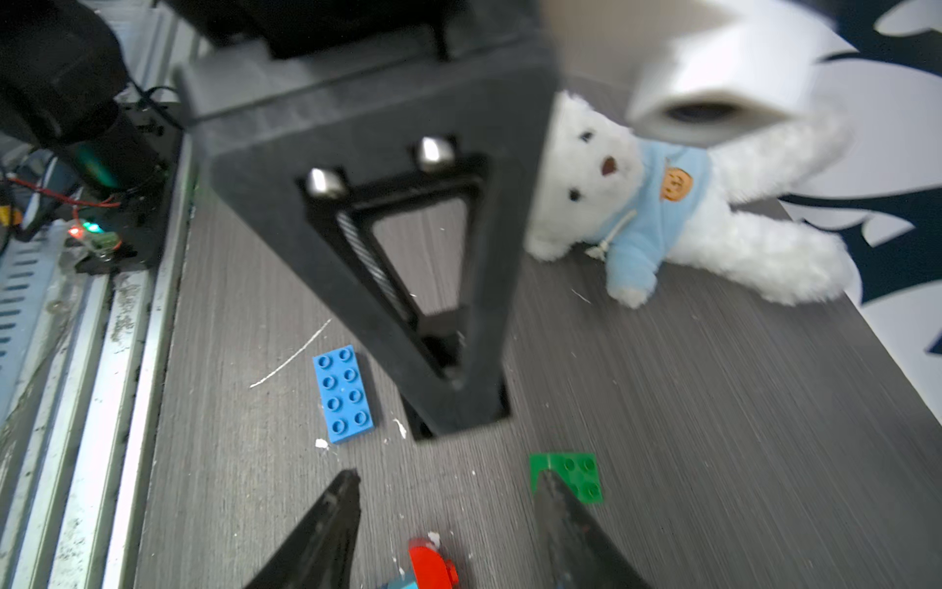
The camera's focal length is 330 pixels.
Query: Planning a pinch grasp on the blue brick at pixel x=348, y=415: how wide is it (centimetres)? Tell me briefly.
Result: Best guess: 3.2cm.
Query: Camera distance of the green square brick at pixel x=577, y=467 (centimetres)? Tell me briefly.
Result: Estimated at 24.9cm.
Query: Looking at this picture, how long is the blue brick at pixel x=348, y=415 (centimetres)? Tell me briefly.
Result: I make the blue brick at pixel x=348, y=415 about 6.5cm.
